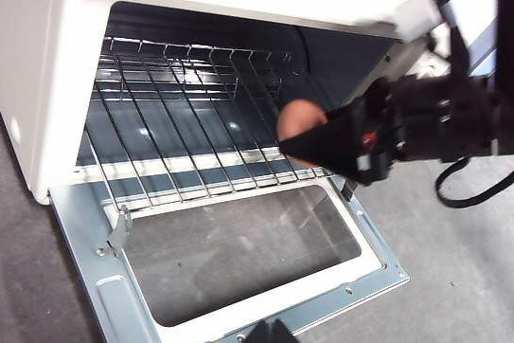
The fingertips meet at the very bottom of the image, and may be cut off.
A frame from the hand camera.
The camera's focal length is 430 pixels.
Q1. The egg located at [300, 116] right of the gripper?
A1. Yes.

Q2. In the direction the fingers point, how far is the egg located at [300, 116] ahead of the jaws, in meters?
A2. Around 0.260 m.

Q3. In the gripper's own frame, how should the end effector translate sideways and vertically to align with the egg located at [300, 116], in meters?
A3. 0.023 m to the right and 0.033 m up.

